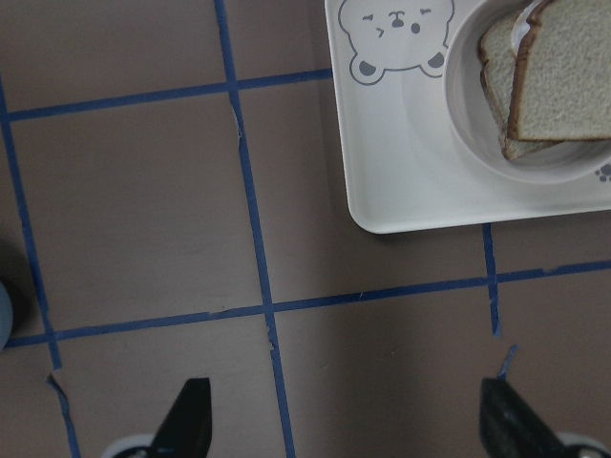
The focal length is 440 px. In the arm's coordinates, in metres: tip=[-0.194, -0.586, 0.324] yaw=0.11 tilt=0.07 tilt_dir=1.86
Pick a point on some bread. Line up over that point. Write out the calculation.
Bread: at (560, 94)
Going straight down, the gripper lands at: (325, 270)
Error right in the picture ≈ 0.220 m
Error up in the picture ≈ 0.167 m
Picture right, in the arm's axes = (cos(yaw), sin(yaw)) = (cos(0.11), sin(0.11)) = (0.994, 0.110)
Picture up, in the arm's axes = (-sin(yaw), cos(yaw)) = (-0.110, 0.994)
Move = error right × picture right + error up × picture up = 0.220 × (0.994, 0.110) + 0.167 × (-0.110, 0.994) = (0.200, 0.190) m
Goal = tip + move = (-0.194, -0.586) + (0.200, 0.190) = (0.006, -0.396) m
Distance to move = √(0.200² + 0.190²) = 0.276 m
Already lined up (within 0.02 m)? 0.276 ≥ 0.02, so no
